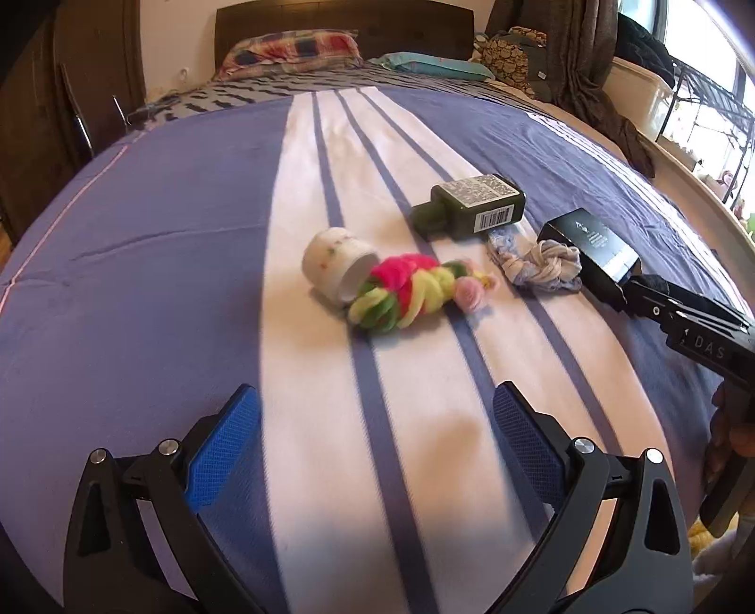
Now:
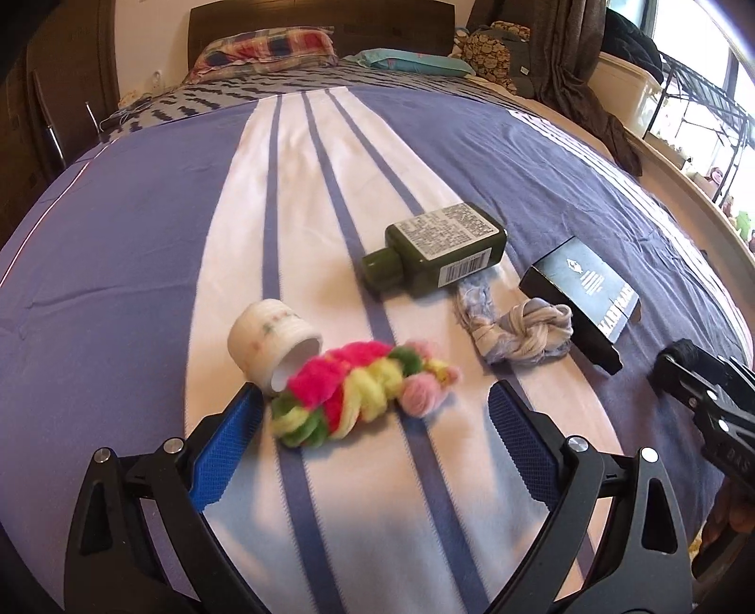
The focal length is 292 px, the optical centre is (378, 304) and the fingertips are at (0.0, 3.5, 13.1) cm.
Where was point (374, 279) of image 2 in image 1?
[425, 221]
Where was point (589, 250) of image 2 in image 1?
[594, 218]
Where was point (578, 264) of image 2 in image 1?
[584, 226]
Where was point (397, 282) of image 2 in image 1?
[442, 226]
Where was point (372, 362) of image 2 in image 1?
[431, 268]
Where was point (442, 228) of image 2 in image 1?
[476, 188]
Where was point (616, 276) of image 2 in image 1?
[617, 238]
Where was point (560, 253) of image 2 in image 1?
[569, 217]
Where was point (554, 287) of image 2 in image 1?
[565, 238]
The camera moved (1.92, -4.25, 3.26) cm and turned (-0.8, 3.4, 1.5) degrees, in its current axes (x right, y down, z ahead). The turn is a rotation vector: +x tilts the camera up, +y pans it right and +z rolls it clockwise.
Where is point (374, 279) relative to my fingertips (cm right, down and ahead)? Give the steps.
Match in image 1: (425, 221)
Lens distortion: small
Corrected for the turn = (425, 221) rotated by (0.8, -3.4, -1.5) degrees = (405, 216)
Parallax in y = 216 − 279 = -63 px
Pixels from centre = 216 − 304 = -88 px
Depth = (focal length × move down − pixels from centre × move ahead) ÷ parallax = (292 × (-4.25) − (-88) × 3.26) ÷ (-63) = (-1241 − (-286.88)) ÷ (-63) = -954.12 ÷ (-63) = 15.1 cm
Right of the camera = (x − centre x) × depth ÷ focal length = (374 − 378) × 15.1 ÷ 292 = -0.2 cm
Down from the camera = (y − centre y) × depth ÷ focal length = (279 − 304) × 15.1 ÷ 292 = -1.3 cm
Offset = (right, down, depth) − fingertips = (-0.2, -1.3, 15.1) − (0.0, 3.5, 13.1) = (-0.2, -4.8, 2.0) cm
Would closing now pinch that exact spot? no
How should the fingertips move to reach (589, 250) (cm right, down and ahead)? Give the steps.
Match in image 1: (594, 218)
Lens distortion: too large to triangulate
Depth ≈ 17.1 cm
Right of the camera ≈ 15.6 cm
Down from the camera ≈ -4.0 cm
Offset = (right, down, depth) − fingertips = (15.6, -4.0, 17.1) − (0.0, 3.5, 13.1) = (15.6, -7.5, 4.0) cm
Would closing now pinch that exact spot? no
